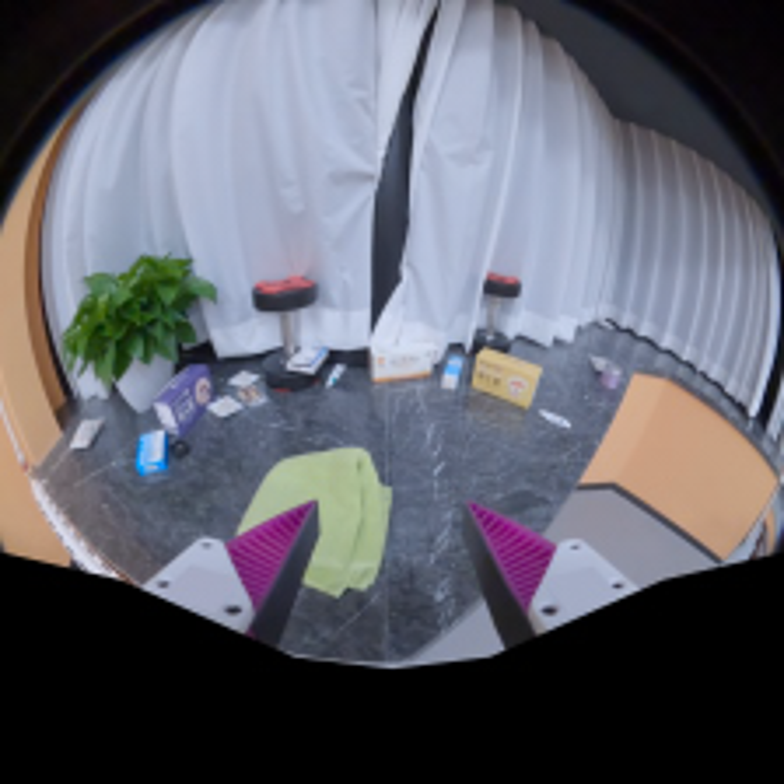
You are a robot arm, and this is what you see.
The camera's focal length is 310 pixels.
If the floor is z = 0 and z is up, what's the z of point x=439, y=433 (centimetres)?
about 0.0 centimetres
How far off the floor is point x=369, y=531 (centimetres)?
about 2.8 centimetres
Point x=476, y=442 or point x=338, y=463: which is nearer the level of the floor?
point x=476, y=442
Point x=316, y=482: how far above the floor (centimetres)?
about 7.3 centimetres
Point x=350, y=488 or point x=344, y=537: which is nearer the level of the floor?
point x=344, y=537
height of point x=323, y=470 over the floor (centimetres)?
about 9.0 centimetres
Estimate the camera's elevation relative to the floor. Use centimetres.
about 42.3 centimetres
